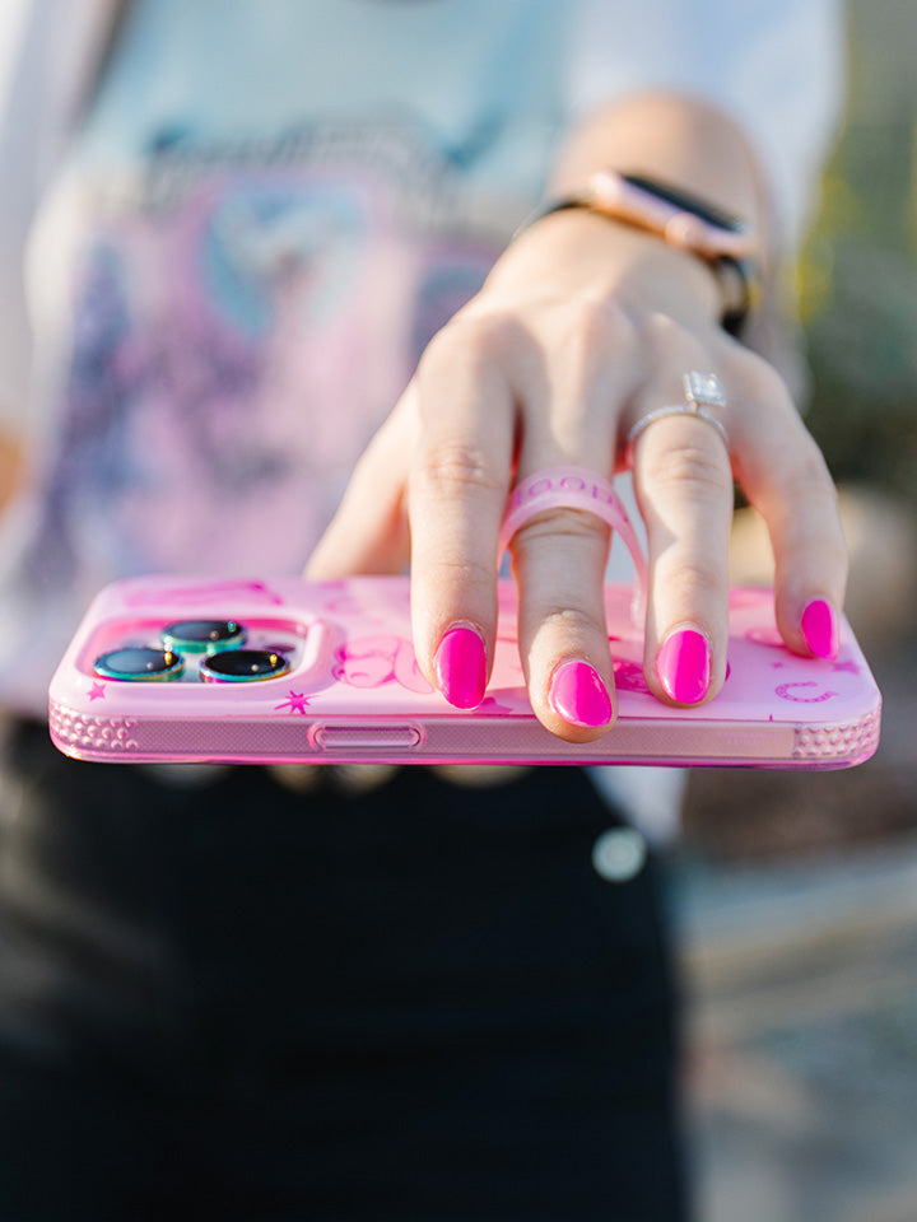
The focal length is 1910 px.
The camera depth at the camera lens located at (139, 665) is 35.6 centimetres.
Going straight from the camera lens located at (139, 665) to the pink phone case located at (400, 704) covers 5.0 centimetres.
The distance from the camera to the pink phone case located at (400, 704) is 34.6 centimetres.
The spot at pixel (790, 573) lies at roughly 34.6 centimetres from the camera.
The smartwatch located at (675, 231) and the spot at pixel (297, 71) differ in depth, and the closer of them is the smartwatch located at (675, 231).
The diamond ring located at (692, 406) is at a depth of 34.7 centimetres.
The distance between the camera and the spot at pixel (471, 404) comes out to 34.4 centimetres.
